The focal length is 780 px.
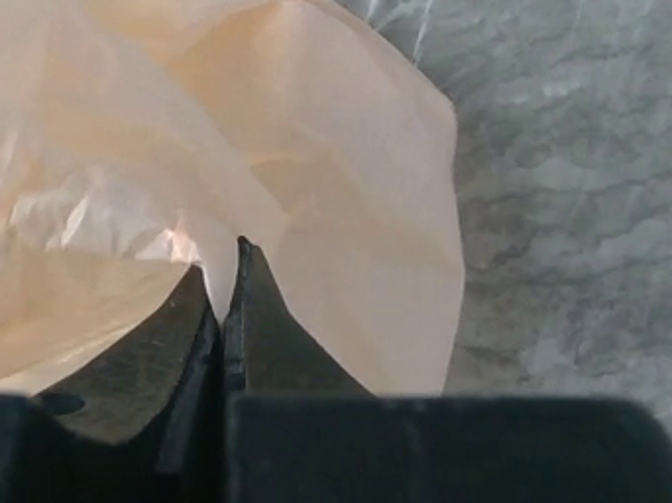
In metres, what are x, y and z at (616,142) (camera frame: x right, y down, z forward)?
(0.085, -0.034, 0.242)

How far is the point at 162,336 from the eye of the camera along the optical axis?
97 mm

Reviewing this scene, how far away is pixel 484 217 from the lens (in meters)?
0.255

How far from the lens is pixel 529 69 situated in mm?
249

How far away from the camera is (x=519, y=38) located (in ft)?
0.820

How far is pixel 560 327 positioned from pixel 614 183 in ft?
0.153

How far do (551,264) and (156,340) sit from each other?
0.579 feet

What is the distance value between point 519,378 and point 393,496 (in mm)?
228

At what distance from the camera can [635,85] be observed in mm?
240

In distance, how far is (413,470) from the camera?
0.034m

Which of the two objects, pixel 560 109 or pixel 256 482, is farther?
pixel 560 109

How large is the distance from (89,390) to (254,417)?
0.050 m

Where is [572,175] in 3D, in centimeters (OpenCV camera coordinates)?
(7.3, -2.4, 24.6)

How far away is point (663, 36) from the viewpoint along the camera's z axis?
0.779ft

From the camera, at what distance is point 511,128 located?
251 mm

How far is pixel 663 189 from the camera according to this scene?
239 millimetres

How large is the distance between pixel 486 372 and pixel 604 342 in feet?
0.120

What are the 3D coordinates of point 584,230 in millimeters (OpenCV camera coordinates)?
(76, -7, 245)
